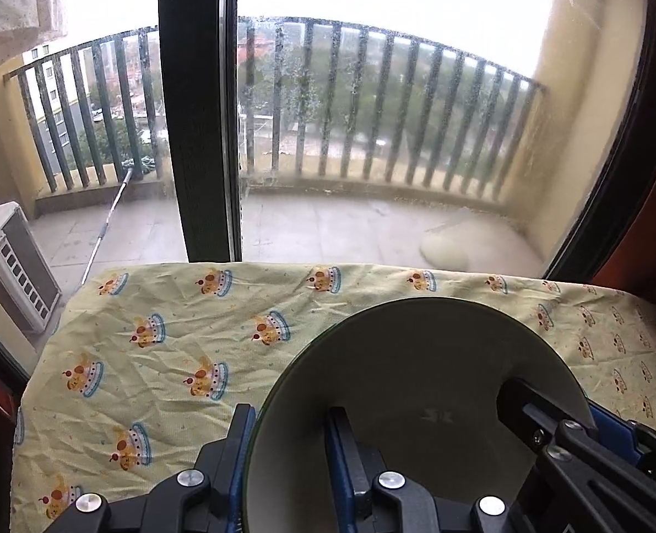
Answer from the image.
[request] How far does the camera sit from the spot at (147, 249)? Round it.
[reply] 148 cm
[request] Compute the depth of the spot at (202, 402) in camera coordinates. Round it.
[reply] 24 cm
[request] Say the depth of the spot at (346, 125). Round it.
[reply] 48 cm
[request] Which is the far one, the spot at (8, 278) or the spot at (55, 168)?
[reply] The spot at (55, 168)
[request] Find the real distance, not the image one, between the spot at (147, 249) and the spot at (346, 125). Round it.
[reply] 134 cm
